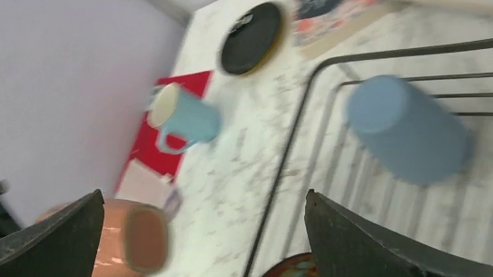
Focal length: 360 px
Q1. need width of the light-blue cup at (x=422, y=142)
In metres, please. Digits only.
A1. 0.065

